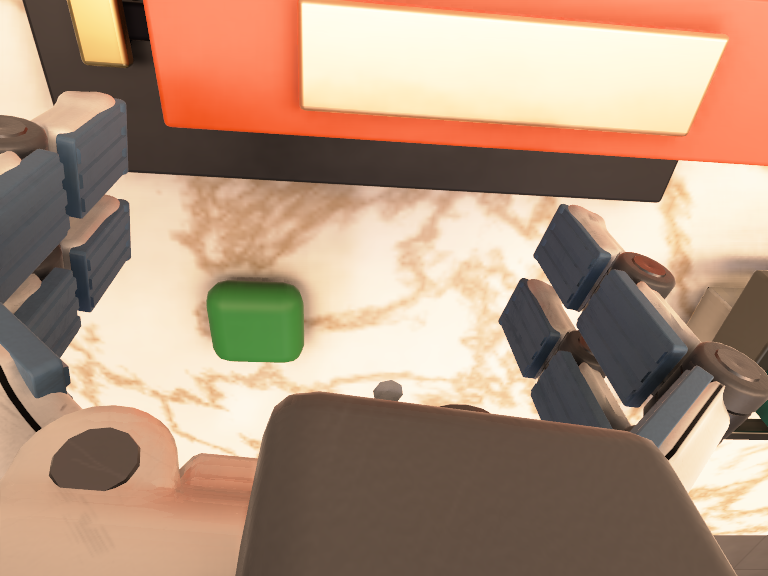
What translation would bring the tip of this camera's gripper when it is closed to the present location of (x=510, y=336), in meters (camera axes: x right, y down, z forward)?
(0.053, 0.034, 0.014)

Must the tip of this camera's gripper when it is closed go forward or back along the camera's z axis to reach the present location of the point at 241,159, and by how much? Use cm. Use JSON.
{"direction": "forward", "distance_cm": 5.8}

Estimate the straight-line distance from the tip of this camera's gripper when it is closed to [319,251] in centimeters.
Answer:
10.9

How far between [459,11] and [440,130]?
0.035 m

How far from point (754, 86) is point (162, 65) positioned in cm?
18.3

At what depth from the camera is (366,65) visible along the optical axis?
5.56 inches

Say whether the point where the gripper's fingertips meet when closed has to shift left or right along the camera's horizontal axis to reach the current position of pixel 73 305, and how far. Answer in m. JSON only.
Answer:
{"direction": "left", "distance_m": 0.059}

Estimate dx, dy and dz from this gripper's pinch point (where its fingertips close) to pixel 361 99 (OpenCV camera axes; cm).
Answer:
(0.5, -3.8, -0.2)

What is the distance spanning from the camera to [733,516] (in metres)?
0.427

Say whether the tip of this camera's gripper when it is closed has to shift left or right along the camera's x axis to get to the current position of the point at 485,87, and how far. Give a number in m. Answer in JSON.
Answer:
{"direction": "right", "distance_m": 0.042}

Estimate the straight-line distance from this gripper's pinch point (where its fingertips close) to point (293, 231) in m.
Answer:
0.106

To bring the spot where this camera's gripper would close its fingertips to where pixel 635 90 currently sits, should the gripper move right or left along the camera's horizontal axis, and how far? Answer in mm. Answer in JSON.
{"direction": "right", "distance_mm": 87}

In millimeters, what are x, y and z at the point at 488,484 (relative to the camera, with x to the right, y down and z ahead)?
(7, 12, 31)

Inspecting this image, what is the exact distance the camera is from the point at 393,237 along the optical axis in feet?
0.828

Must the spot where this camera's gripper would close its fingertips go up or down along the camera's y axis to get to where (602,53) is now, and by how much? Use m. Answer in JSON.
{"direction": "up", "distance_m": 0.050}

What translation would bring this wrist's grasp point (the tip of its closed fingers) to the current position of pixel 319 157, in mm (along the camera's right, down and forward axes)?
(-15, -37, 59)

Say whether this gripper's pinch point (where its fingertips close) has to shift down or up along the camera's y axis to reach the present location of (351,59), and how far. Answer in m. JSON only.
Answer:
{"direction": "up", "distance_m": 0.047}

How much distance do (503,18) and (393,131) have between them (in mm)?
45

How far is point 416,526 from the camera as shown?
0.091 ft

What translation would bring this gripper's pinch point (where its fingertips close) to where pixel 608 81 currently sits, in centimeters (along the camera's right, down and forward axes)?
(7.9, -4.4, -0.2)
